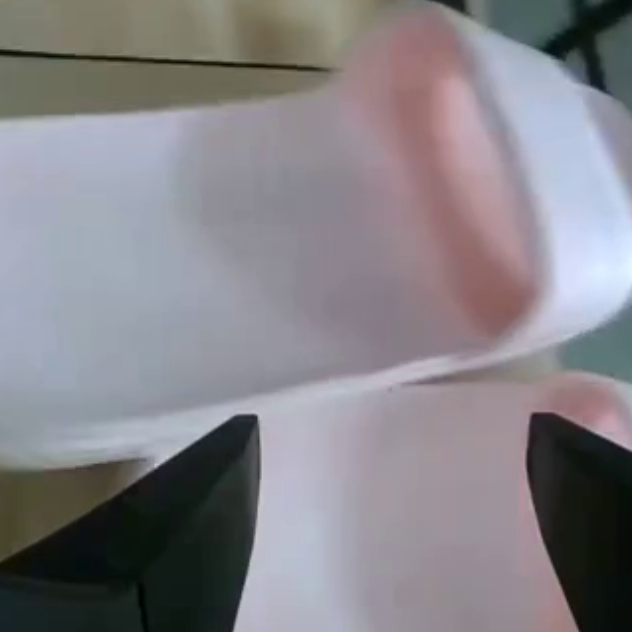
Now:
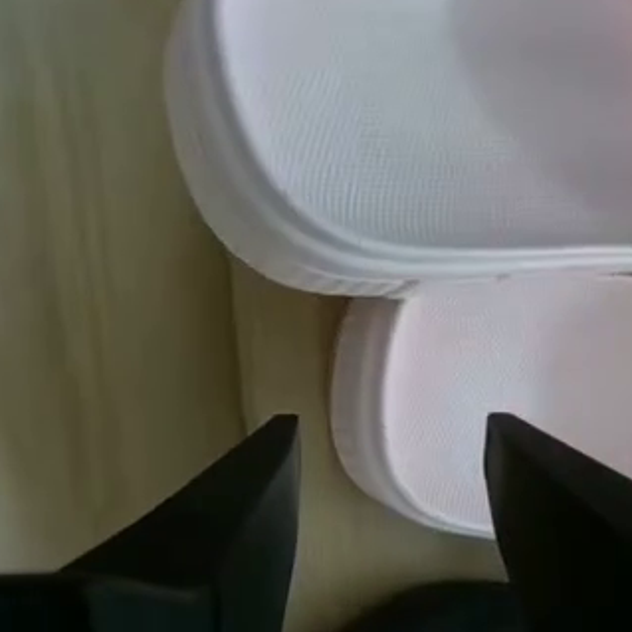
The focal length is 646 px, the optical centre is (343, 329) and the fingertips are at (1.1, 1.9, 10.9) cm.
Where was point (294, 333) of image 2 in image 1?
[66, 503]
